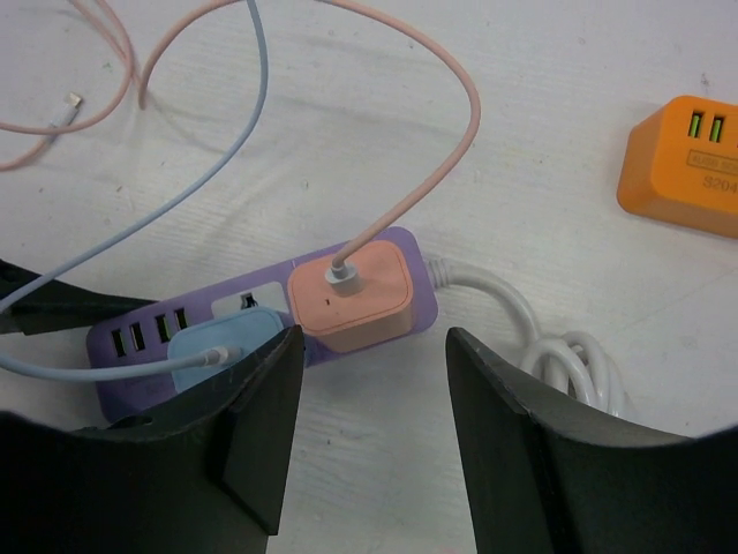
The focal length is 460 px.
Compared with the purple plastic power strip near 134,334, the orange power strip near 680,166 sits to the right in the photo.
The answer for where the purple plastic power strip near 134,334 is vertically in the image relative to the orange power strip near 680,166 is down.
